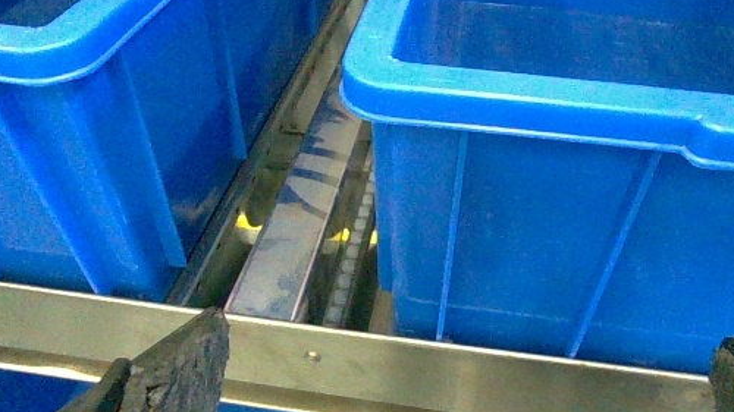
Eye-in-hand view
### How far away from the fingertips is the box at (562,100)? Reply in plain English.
Distance from the claw tips to the box at (562,100) is estimated at 10.3cm.

